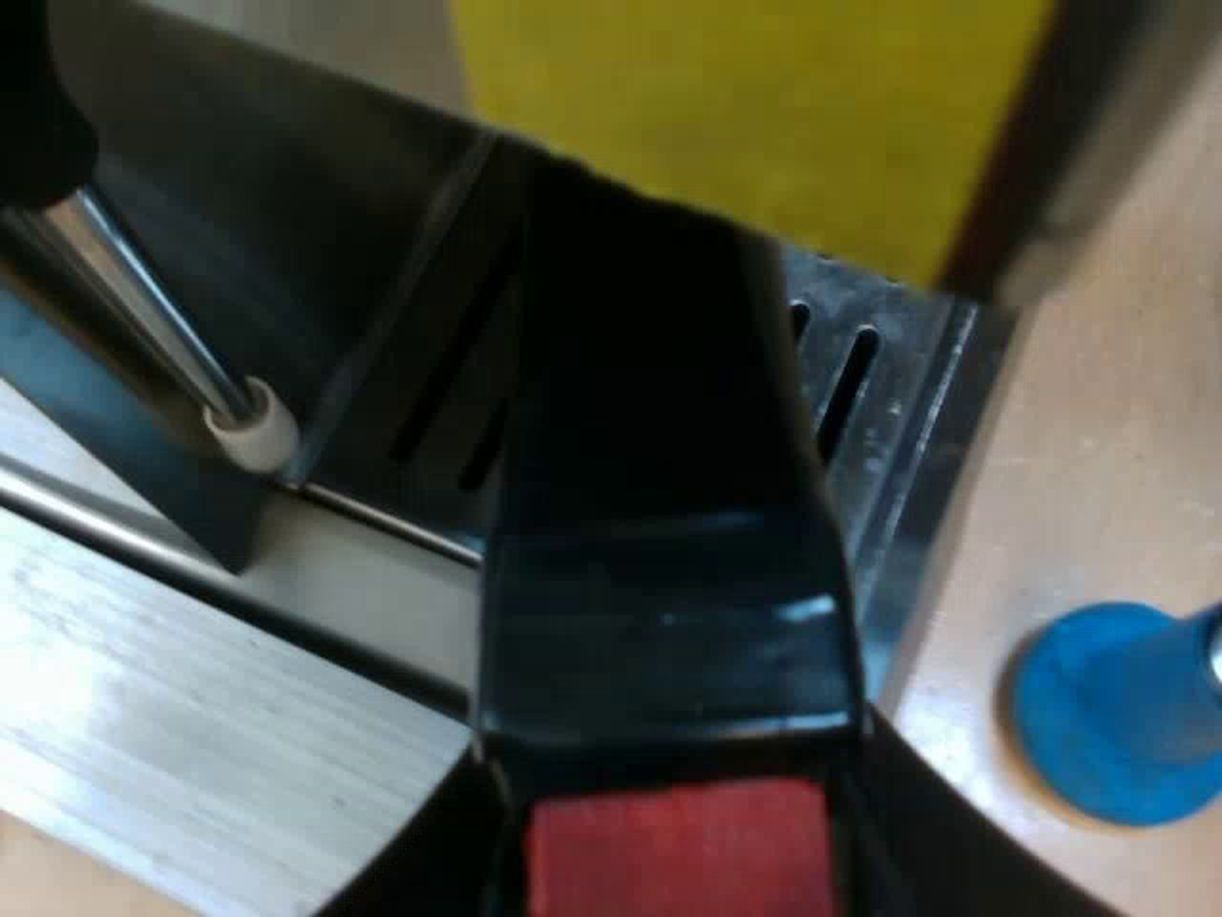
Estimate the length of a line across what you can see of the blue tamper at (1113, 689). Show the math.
Actual size ~ 5.2 cm
Edge pixels: (1113, 602), (1113, 824)
Size in pixels = 824 - 602 = 222 px
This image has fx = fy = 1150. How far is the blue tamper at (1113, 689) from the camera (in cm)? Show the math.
Depth = focal length * actual size / size in pixels = 1150 * 5.2 / 222 = 26.9 cm
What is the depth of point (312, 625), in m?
0.24
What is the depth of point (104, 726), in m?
0.23
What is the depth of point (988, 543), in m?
0.29
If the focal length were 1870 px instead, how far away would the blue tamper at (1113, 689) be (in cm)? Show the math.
Depth = focal length * actual size / size in pixels = 1870 * 5.2 / 222 = 43.8 cm
